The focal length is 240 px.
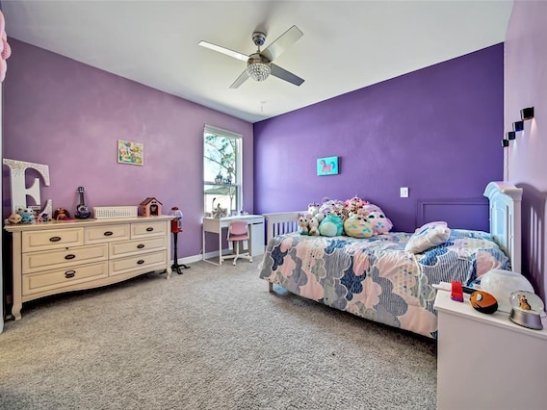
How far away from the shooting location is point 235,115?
424 cm

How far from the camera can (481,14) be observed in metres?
1.93

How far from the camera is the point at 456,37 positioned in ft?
7.23

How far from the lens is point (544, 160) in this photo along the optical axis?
1138mm

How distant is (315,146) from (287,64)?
1.39 meters

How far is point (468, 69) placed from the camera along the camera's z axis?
2495 mm

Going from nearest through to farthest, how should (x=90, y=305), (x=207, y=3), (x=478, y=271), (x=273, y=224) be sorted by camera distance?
1. (x=478, y=271)
2. (x=207, y=3)
3. (x=90, y=305)
4. (x=273, y=224)

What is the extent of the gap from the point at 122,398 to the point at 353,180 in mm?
3179

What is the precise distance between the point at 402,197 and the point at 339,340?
202cm

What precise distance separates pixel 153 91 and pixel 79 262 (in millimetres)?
2315

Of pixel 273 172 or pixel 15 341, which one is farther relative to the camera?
pixel 273 172

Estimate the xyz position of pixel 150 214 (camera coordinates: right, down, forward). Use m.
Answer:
(-1.61, 0.12, 3.11)

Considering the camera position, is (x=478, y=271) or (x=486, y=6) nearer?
(x=478, y=271)

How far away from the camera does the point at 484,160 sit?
2.44m

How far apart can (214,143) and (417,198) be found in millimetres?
3167

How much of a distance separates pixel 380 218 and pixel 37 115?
12.5 ft

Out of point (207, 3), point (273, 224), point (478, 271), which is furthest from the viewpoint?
point (273, 224)

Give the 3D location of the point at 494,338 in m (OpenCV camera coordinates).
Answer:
(0.83, 0.50, 0.90)

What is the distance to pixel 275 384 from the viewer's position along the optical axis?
128cm

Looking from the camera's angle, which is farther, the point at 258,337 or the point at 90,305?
the point at 90,305

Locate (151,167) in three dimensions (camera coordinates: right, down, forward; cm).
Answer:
(-168, -51, 327)

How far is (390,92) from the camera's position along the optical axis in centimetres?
302

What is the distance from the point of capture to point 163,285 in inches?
108
